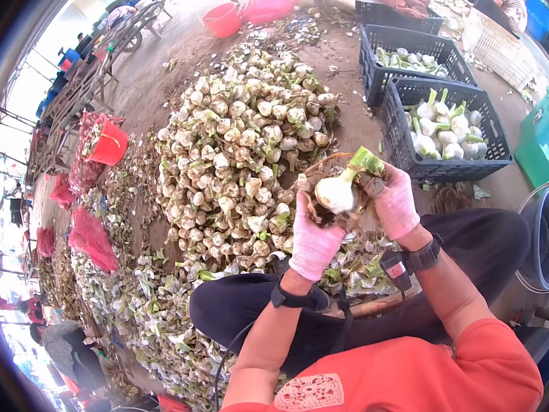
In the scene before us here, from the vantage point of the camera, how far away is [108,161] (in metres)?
0.96

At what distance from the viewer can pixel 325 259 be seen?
27.7 cm

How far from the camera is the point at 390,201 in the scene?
25.3 cm

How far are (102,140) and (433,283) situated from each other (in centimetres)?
143.2

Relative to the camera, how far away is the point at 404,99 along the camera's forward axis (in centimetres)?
56.9

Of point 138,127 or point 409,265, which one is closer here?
point 409,265

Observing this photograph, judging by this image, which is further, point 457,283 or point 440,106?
point 440,106

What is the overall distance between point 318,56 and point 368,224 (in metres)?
0.90

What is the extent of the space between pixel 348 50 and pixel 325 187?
0.91 meters

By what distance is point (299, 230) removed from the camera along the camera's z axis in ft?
0.98

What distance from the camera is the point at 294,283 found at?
284mm

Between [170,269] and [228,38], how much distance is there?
1351 millimetres

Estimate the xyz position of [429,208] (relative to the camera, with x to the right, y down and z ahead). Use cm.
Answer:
(54.2, 0.9, 59.8)

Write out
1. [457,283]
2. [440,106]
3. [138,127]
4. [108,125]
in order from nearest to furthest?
[457,283] < [440,106] < [108,125] < [138,127]

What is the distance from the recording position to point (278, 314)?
0.913 ft

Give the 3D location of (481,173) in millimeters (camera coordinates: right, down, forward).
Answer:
(729, -116, 467)

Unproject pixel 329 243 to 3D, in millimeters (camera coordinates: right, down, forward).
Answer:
(73, 51, 274)

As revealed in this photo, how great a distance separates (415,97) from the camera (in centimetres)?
53.9

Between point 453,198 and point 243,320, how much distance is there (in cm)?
77.3

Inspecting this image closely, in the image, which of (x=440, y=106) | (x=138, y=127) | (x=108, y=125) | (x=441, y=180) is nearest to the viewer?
(x=440, y=106)

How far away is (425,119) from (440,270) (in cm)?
47.2

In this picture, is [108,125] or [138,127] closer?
[108,125]

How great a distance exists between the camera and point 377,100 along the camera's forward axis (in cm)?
66.2
